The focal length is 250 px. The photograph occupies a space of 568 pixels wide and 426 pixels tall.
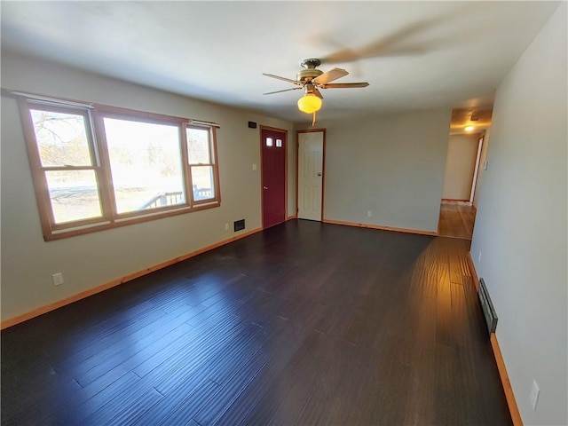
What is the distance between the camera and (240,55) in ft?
6.84

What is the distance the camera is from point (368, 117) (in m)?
4.94

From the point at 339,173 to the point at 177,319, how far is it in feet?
14.2

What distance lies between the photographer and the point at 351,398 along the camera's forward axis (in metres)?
1.52

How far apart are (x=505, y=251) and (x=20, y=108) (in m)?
4.19

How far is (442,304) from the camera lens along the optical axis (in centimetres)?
249

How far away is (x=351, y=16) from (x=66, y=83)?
262cm

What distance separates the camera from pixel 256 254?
3865mm

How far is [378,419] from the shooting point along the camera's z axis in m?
1.40

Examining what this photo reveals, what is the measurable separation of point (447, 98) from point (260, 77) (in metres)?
2.73

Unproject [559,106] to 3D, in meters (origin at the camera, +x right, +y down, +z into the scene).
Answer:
(1.46, -0.56, 1.31)

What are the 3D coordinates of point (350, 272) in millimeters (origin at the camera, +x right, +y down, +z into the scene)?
(864, 771, 3246)

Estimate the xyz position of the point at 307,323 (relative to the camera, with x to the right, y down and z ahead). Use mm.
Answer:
(211, 993, 2232)

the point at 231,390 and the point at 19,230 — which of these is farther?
the point at 19,230

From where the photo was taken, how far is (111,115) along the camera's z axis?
2725mm

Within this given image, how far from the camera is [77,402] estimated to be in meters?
1.51

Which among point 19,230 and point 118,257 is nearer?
point 19,230

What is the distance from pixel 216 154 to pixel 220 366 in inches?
123

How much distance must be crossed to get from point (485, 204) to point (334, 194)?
2.94 m

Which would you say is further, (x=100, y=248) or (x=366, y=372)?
(x=100, y=248)

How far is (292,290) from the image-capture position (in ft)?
9.17

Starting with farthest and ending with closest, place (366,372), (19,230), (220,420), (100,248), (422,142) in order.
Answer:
(422,142), (100,248), (19,230), (366,372), (220,420)

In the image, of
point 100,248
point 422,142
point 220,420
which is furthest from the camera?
point 422,142
